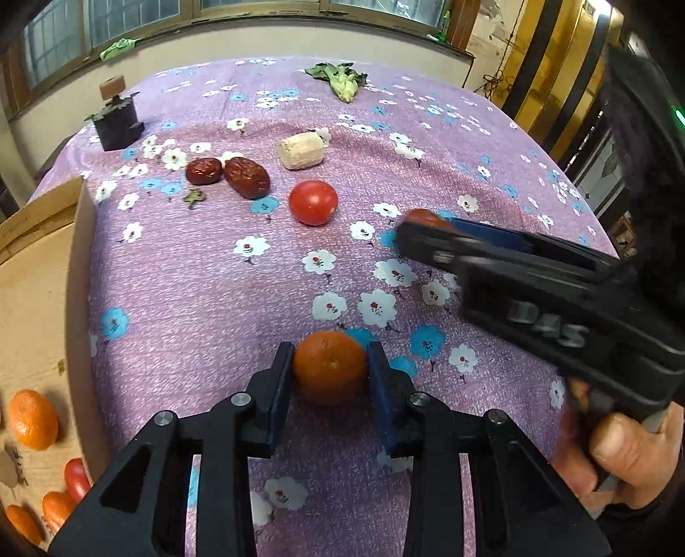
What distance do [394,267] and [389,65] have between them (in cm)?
129.7

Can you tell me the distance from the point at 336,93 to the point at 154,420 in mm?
404

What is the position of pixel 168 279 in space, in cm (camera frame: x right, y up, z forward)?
(-9.8, 0.1, 14.0)

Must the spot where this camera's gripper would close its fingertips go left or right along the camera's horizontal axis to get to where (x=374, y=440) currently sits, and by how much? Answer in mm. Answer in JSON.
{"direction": "right", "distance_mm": 22}

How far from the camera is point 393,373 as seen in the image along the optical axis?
0.095 metres

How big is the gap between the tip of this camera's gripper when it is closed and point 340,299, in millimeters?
30

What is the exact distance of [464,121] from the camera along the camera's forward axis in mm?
353

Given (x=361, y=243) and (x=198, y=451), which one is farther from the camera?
(x=361, y=243)

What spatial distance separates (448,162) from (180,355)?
29.9cm

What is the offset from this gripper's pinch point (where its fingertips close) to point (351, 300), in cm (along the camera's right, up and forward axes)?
(1.3, 2.4, 1.8)

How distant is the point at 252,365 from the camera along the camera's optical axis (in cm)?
12.2

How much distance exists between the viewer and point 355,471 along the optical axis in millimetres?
101

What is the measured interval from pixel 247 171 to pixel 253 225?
40mm

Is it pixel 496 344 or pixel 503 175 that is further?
pixel 503 175

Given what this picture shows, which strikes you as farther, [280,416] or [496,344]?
[496,344]

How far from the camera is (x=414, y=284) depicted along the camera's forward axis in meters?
0.161

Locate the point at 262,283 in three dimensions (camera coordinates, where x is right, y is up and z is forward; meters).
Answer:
(-0.038, -0.001, 0.147)

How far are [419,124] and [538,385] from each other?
32.7 centimetres

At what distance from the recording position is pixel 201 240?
15.8 centimetres

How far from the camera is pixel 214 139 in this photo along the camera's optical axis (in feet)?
0.710

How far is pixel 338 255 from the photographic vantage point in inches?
6.47

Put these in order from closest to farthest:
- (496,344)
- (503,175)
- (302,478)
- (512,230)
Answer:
(302,478), (512,230), (496,344), (503,175)

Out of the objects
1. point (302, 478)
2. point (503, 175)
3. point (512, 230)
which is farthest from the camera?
point (503, 175)

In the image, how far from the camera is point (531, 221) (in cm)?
19.6

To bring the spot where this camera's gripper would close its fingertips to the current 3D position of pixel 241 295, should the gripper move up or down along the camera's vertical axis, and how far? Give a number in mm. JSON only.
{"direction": "up", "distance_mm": 27}

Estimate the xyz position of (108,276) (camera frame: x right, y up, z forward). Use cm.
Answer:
(-15.1, 0.3, 13.4)

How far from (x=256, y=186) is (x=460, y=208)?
0.171 meters
